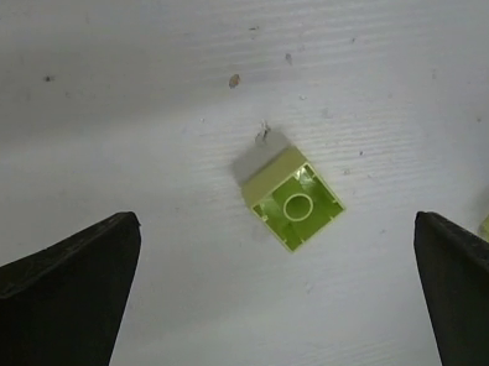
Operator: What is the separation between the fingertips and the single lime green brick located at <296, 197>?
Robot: about 2.4 in
